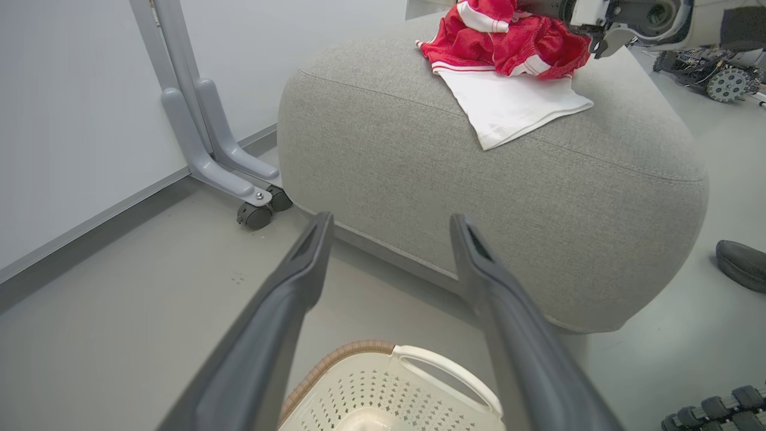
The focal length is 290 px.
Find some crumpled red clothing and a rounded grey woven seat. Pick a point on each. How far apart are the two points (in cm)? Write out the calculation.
Crumpled red clothing: at (509, 45), depth: about 32.2 cm
Rounded grey woven seat: at (419, 155), depth: about 33.8 cm
Difference in the image plane: about 15.7 cm
Depth difference = 33.8 - 32.2 = 1.6 cm
Distance = sqrt(difference in the image plane^2 + depth difference^2) = sqrt(15.7^2 + 1.6^2) = 15.8 cm
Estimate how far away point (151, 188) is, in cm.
55.0
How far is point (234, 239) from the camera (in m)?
0.566
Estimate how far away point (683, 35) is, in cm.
23.7
